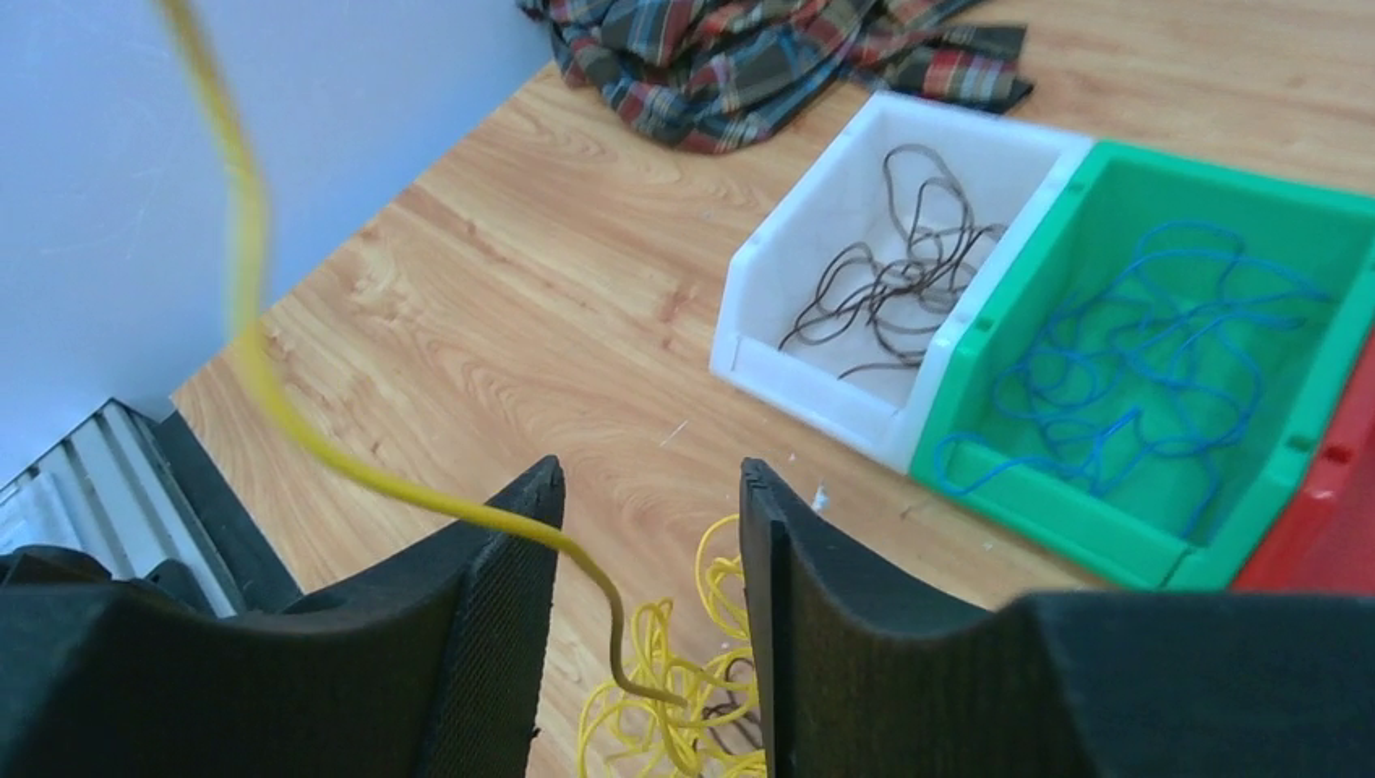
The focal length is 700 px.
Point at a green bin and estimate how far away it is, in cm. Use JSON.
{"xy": [1135, 373], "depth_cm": 34.3}
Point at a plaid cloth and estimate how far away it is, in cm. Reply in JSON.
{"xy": [762, 49], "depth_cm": 52.2}
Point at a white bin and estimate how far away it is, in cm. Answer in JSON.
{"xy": [884, 268], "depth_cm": 41.8}
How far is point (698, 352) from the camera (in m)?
0.432
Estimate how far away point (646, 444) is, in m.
0.407
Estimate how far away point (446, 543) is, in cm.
9.6
